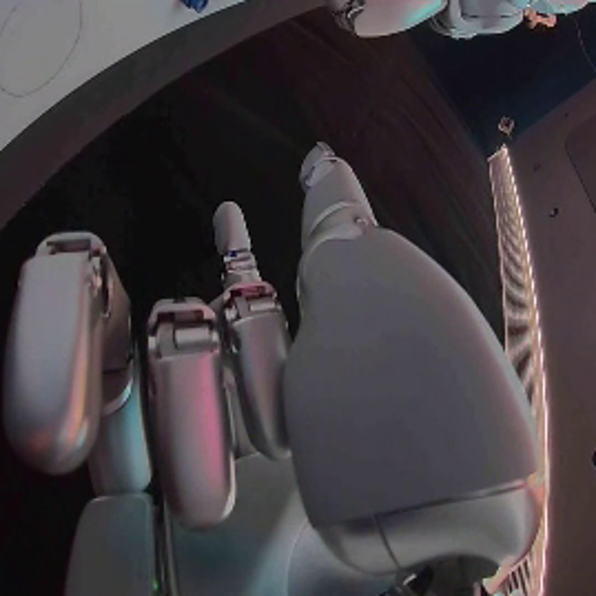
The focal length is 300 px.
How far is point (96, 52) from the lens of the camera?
0.164 m

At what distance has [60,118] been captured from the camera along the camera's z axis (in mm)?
180

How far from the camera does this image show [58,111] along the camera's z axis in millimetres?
172

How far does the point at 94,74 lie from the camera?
0.179 meters
